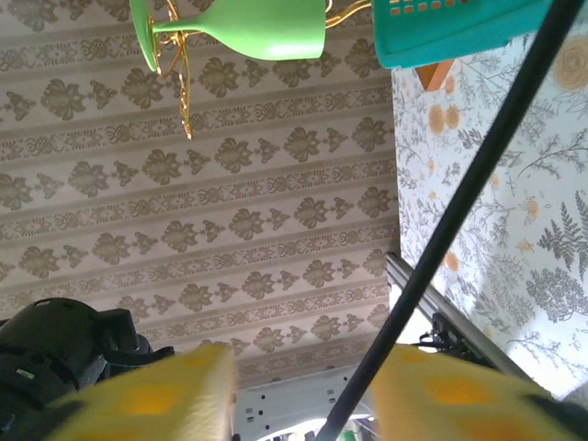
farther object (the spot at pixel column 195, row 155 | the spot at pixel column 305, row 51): the spot at pixel column 195, row 155
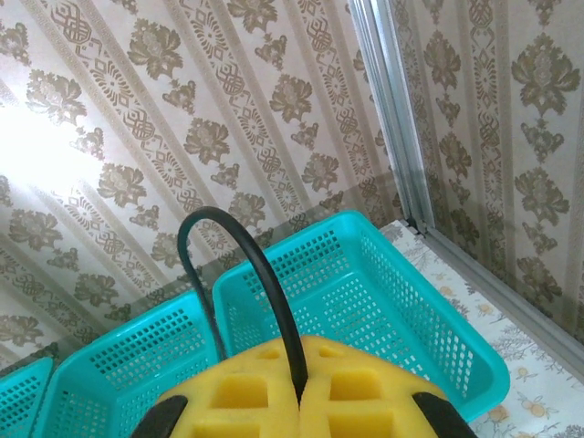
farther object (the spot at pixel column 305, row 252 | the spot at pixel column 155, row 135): the spot at pixel column 305, row 252
